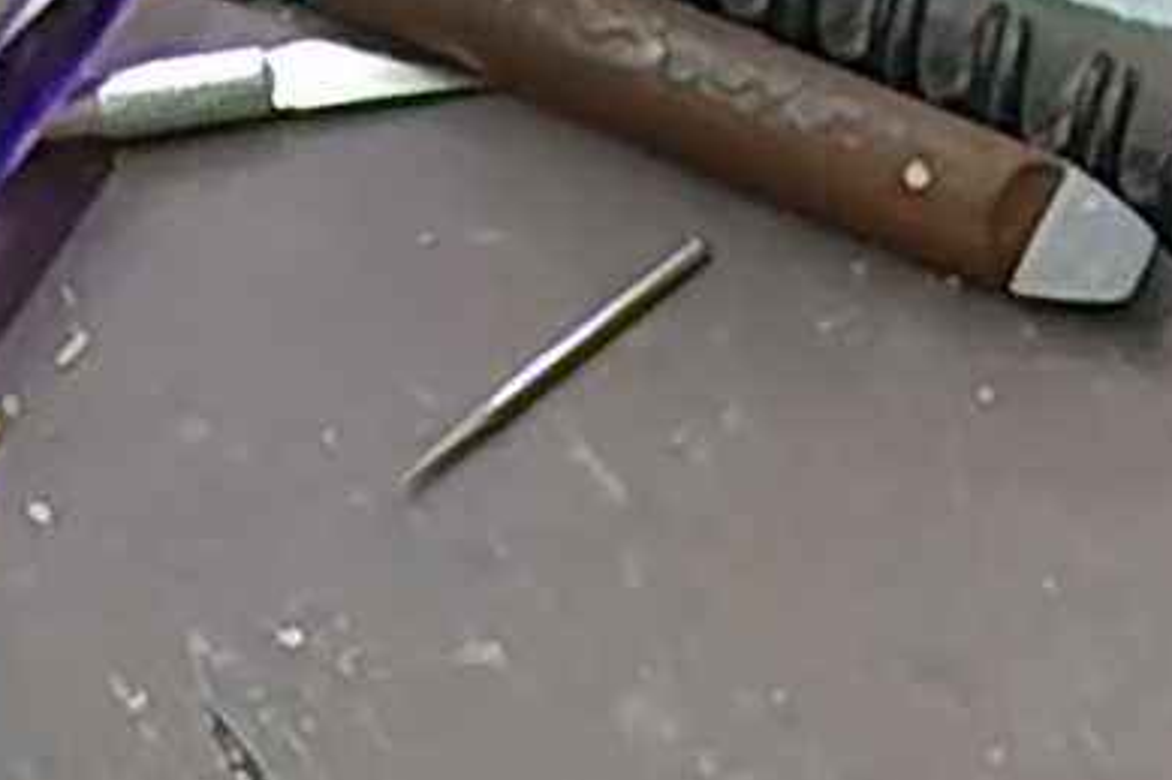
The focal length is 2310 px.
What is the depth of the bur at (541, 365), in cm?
25.1
